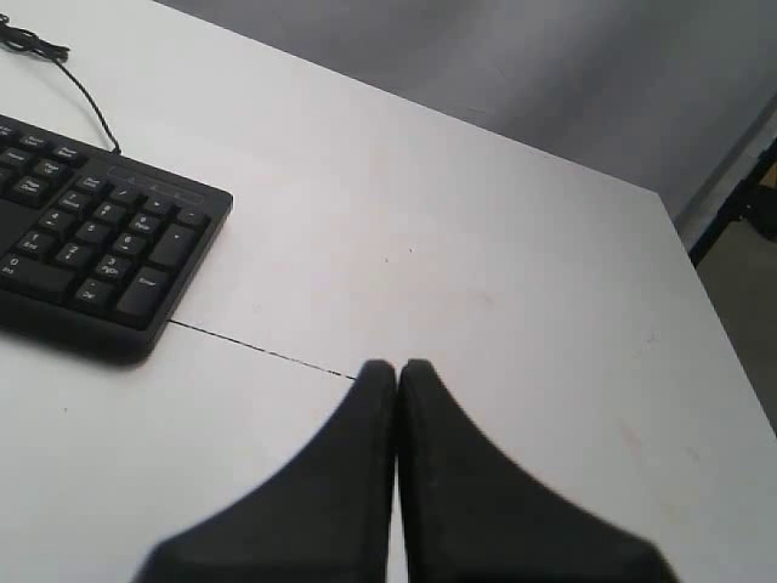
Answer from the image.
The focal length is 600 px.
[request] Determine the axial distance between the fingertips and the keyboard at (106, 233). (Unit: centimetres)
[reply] Roughly 20.3 cm
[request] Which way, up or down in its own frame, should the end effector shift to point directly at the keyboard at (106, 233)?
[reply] Down
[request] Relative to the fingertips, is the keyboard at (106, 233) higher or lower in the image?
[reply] Higher
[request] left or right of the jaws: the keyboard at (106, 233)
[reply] Left
